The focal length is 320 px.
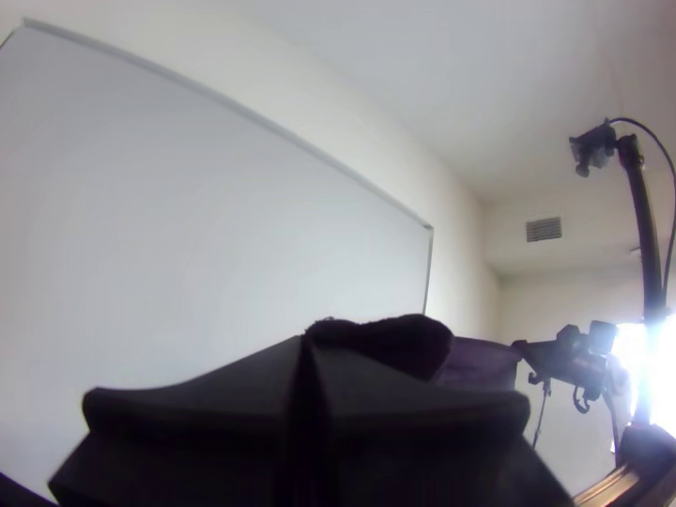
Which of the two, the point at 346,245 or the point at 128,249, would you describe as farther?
the point at 346,245

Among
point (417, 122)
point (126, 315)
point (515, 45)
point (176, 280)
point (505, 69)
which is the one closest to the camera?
point (126, 315)

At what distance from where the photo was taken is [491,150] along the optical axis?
151.7 cm

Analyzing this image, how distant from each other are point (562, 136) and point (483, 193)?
2.221ft

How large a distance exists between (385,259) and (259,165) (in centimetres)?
60.3

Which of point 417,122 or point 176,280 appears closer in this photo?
point 176,280

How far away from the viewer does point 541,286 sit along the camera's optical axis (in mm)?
1914

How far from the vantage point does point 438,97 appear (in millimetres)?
1282

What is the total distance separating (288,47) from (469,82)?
764 mm

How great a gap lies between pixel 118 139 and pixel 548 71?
61.84 inches

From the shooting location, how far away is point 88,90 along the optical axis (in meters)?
0.61

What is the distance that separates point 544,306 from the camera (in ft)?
6.12

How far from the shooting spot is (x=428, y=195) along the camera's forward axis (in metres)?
1.53

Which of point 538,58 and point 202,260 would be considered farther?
point 538,58

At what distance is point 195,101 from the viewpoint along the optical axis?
82.9 cm

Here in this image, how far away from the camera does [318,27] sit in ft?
3.38

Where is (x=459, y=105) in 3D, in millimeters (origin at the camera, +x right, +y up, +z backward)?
(569, 671, -1300)

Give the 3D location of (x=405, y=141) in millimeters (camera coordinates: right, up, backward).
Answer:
(330, 537, -1474)

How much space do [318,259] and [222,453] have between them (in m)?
1.02

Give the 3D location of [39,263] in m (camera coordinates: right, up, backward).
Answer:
(-0.694, -0.019, -0.519)

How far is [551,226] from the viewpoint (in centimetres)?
169.7

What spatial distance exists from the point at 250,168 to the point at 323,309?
0.50 metres

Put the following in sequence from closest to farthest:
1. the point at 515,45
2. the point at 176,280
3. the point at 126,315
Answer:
the point at 126,315 < the point at 176,280 < the point at 515,45
